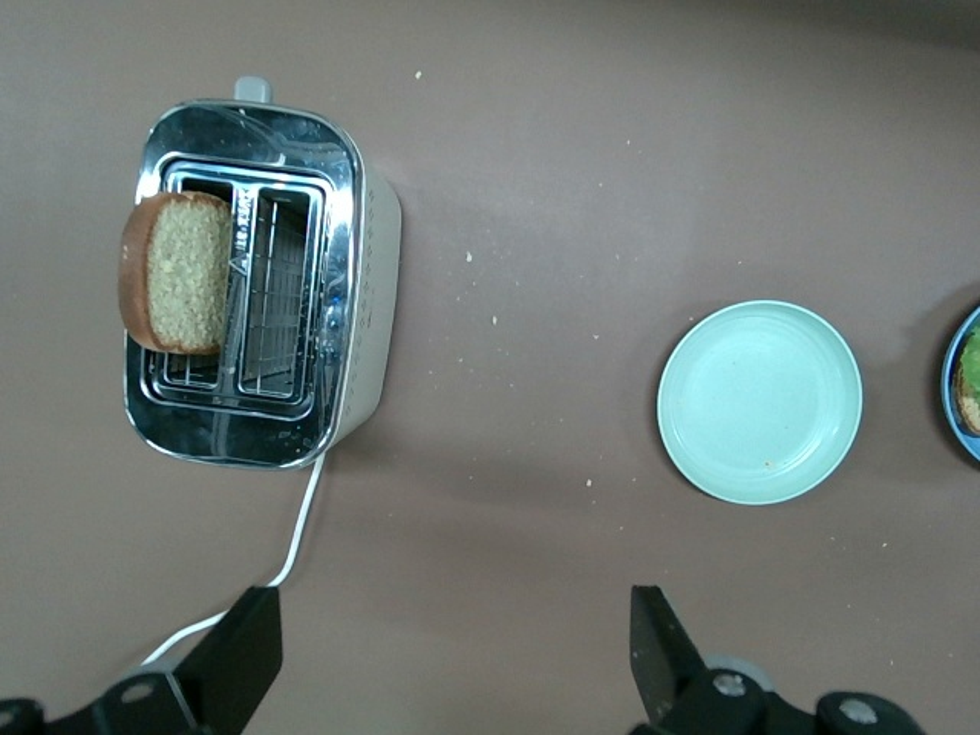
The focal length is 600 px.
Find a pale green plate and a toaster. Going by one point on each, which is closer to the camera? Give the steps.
Pale green plate: pixel (758, 403), depth ≈ 58.4 cm
Toaster: pixel (362, 307), depth ≈ 42.9 cm
Depths: 42.9 < 58.4
Answer: toaster
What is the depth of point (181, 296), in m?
0.381
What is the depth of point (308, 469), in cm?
59.7
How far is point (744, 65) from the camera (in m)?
0.561
